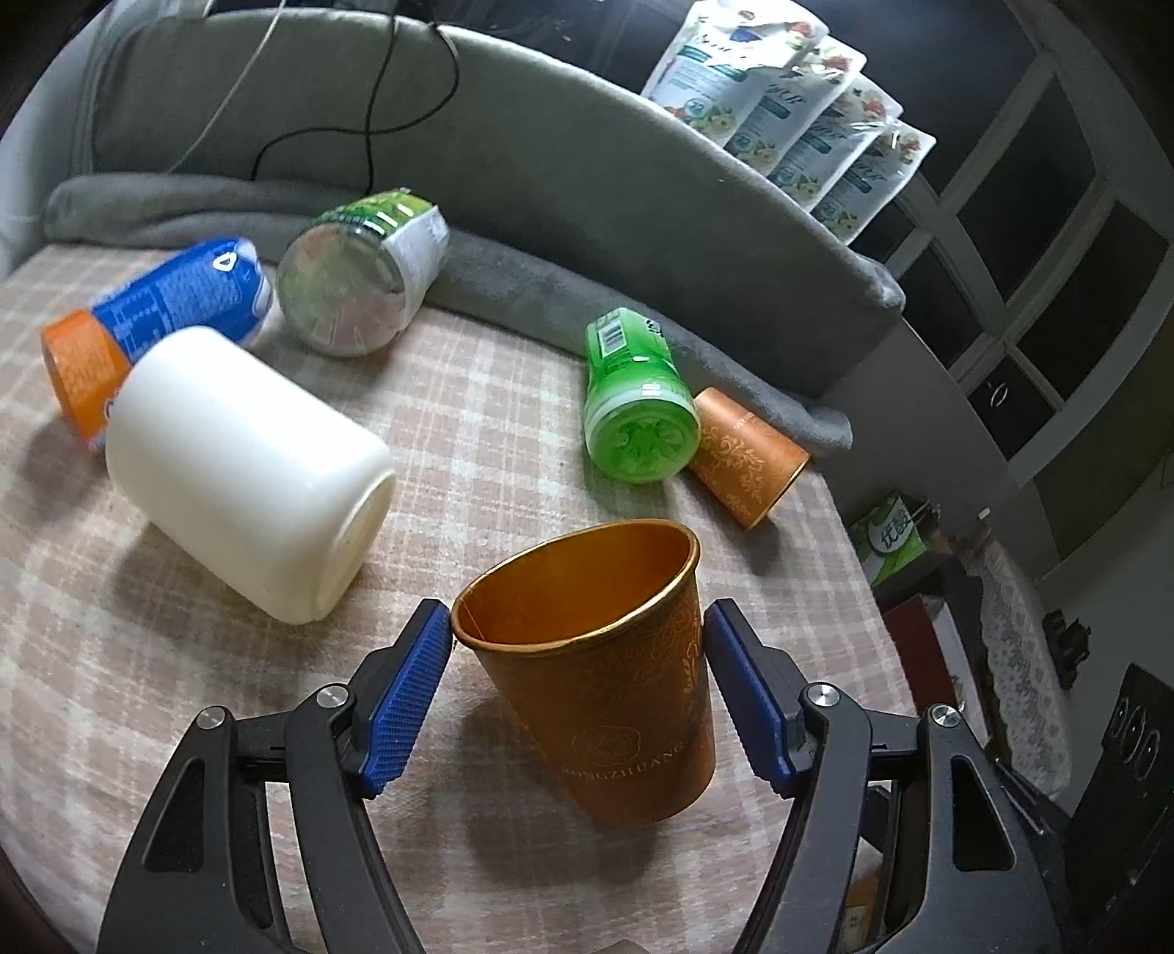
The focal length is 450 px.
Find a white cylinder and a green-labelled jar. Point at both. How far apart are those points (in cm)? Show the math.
White cylinder: at (250, 472), depth ≈ 9.8 cm
Green-labelled jar: at (642, 428), depth ≈ 23.8 cm
Gap across the image ≈ 12.5 cm
Depth gap = 23.8 - 9.8 = 14.0 cm
Total distance = √(gap across the image² + depth gap²) = √(12.5² + 14.0²) = 18.8 cm
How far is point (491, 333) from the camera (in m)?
0.305
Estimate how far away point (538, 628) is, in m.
0.145
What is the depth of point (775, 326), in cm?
37.4
